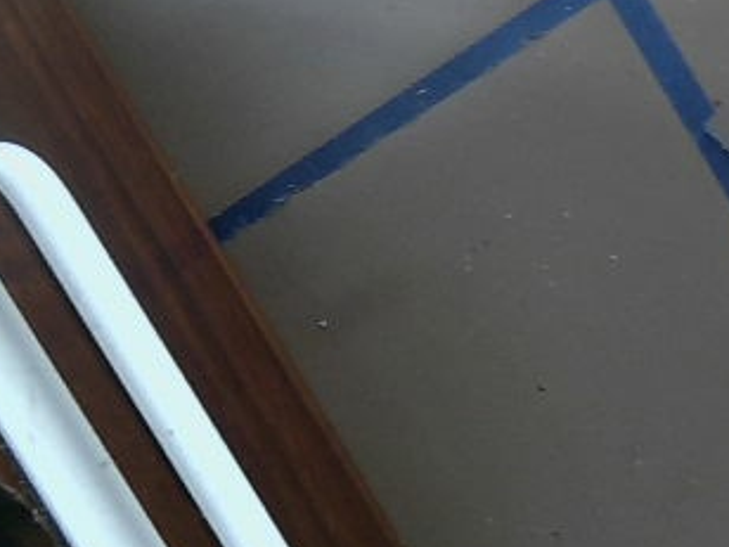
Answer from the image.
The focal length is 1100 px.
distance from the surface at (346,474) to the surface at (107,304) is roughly 16.5 centimeters
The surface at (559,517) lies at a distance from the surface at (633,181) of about 11.4 centimeters.
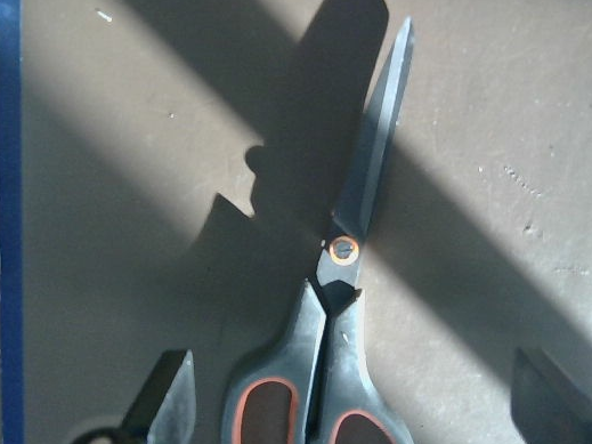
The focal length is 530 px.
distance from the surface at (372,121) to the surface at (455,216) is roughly 4.6 centimeters
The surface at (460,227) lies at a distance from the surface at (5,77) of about 17.3 centimeters.
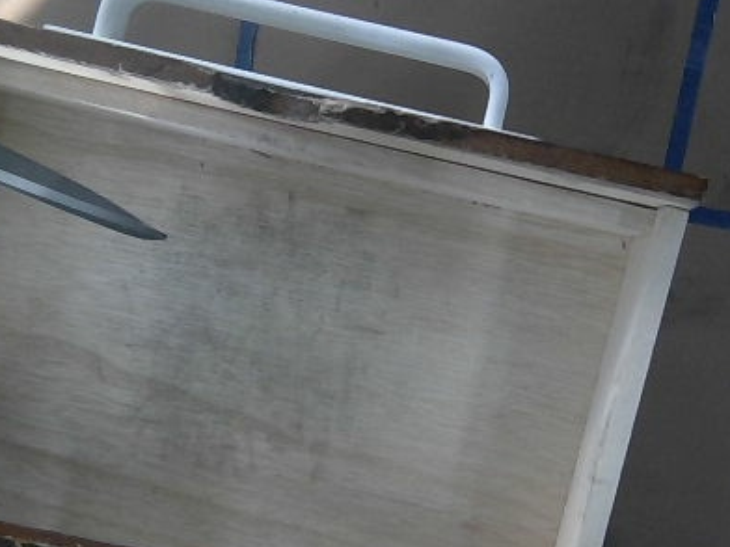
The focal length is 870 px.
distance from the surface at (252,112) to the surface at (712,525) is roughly 34.0 centimeters
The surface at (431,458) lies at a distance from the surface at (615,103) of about 21.8 centimeters.
